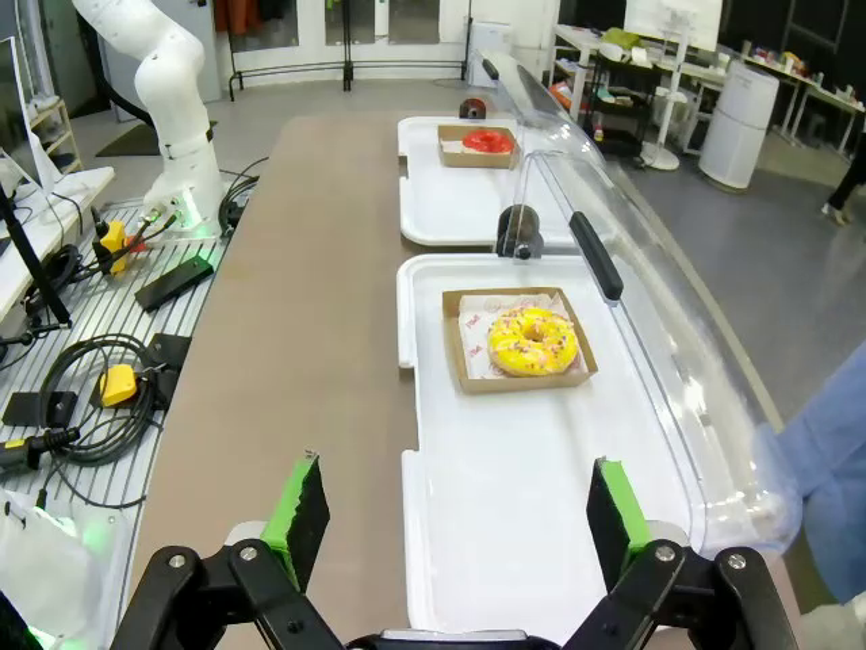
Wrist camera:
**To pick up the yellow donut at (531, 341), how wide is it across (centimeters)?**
9.1

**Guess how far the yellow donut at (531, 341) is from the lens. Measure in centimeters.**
48.7

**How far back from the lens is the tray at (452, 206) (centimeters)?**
72.5

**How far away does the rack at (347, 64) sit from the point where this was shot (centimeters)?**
362.4

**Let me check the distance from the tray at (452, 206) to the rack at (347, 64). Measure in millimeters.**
3648

